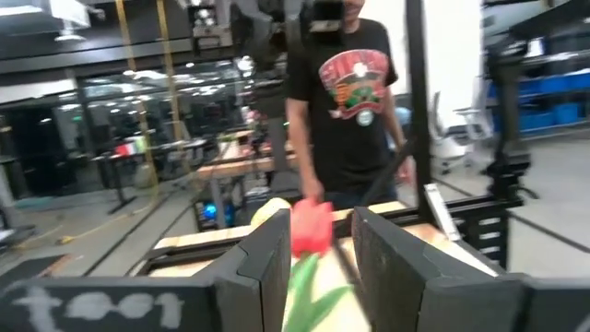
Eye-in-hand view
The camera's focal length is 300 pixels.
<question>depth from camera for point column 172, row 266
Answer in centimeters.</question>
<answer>I'd estimate 74.3 cm.</answer>
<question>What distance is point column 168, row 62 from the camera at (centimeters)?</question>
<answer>Roughly 440.2 cm.</answer>
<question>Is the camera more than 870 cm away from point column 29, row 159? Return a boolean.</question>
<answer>false</answer>
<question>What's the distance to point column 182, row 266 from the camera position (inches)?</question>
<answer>Approximately 29.0 in.</answer>
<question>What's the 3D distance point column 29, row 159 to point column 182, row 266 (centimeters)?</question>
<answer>Best guess: 528.8 cm.</answer>
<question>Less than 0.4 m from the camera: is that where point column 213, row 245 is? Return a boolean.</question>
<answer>false</answer>
